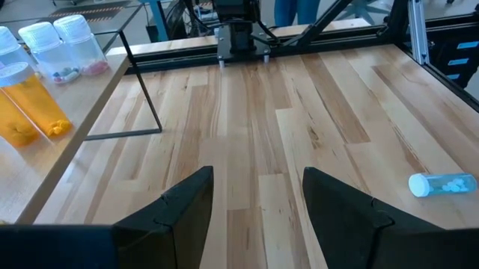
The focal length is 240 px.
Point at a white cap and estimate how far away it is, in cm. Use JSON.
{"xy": [39, 34], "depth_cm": 25.5}
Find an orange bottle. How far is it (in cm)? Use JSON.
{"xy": [22, 86], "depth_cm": 18.4}
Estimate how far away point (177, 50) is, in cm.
62.9
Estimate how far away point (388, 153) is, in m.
0.341
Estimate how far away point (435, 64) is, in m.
0.593
